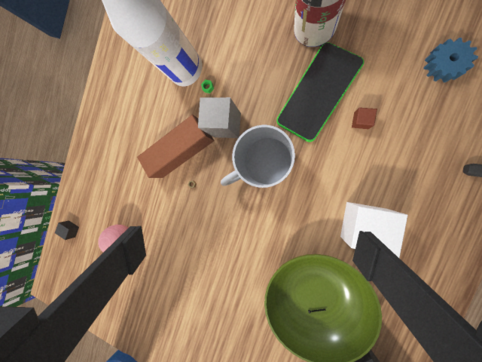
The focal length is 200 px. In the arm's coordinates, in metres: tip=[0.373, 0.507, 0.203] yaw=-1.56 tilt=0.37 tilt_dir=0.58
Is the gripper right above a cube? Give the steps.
Cube: at (375, 223)
Spot straight below the gripper: (274, 198)
Offset right in the image ≈ 0.133 m
Offset up in the image ≈ -0.022 m
Image right, in the arm's axes = (cos(yaw), sin(yaw)) = (cos(-1.56), sin(-1.56)) = (0.011, -1.000)
Image up, in the arm's axes = (-sin(yaw), cos(yaw)) = (1.000, 0.011)
Move = offset right · image right + offset up · image up = 0.133 · (0.011, -1.000) + (-0.022) · (1.000, 0.011) = (-0.021, -0.133) m
Target = tip + move = (0.373, 0.507) + (-0.021, -0.133) = (0.352, 0.374) m
Length of the move = √((-0.021)² + (-0.133)²) = 0.135 m
Lined up (within 0.02 m)? 0.135 ≥ 0.02, so no
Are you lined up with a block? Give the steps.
Block: at (219, 117)
Spot straight below the gripper: (274, 198)
Offset right in the image ≈ -0.079 m
Offset up in the image ≈ 0.123 m
Image right, in the arm's axes = (cos(yaw), sin(yaw)) = (cos(-1.56), sin(-1.56)) = (0.011, -1.000)
Image up, in the arm's axes = (-sin(yaw), cos(yaw)) = (1.000, 0.011)
Move = offset right · image right + offset up · image up = -0.079 · (0.011, -1.000) + 0.123 · (1.000, 0.011) = (0.122, 0.080) m
Target = tip + move = (0.373, 0.507) + (0.122, 0.080) = (0.495, 0.587) m
Length of the move = √(0.122² + 0.080²) = 0.146 m
Lined up (within 0.02 m)? 0.146 ≥ 0.02, so no
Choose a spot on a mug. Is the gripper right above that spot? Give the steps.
Mug: at (261, 157)
Spot straight below the gripper: (274, 198)
Offset right in the image ≈ -0.023 m
Offset up in the image ≈ 0.071 m
Image right, in the arm's axes = (cos(yaw), sin(yaw)) = (cos(-1.56), sin(-1.56)) = (0.011, -1.000)
Image up, in the arm's axes = (-sin(yaw), cos(yaw)) = (1.000, 0.011)
Move = offset right · image right + offset up · image up = -0.023 · (0.011, -1.000) + 0.071 · (1.000, 0.011) = (0.071, 0.024) m
Target = tip + move = (0.373, 0.507) + (0.071, 0.024) = (0.444, 0.531) m
Length of the move = √(0.071² + 0.024²) = 0.075 m
Lined up (within 0.02 m)? 0.075 ≥ 0.02, so no
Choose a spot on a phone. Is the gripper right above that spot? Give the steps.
Phone: at (319, 91)
Spot straight below the gripper: (274, 198)
Offset right in the image ≈ 0.068 m
Offset up in the image ≈ 0.174 m
Image right, in the arm's axes = (cos(yaw), sin(yaw)) = (cos(-1.56), sin(-1.56)) = (0.011, -1.000)
Image up, in the arm's axes = (-sin(yaw), cos(yaw)) = (1.000, 0.011)
Move = offset right · image right + offset up · image up = 0.068 · (0.011, -1.000) + 0.174 · (1.000, 0.011) = (0.175, -0.066) m
Target = tip + move = (0.373, 0.507) + (0.175, -0.066) = (0.548, 0.441) m
Length of the move = √(0.175² + (-0.066)²) = 0.187 m
Lined up (within 0.02 m)? 0.187 ≥ 0.02, so no
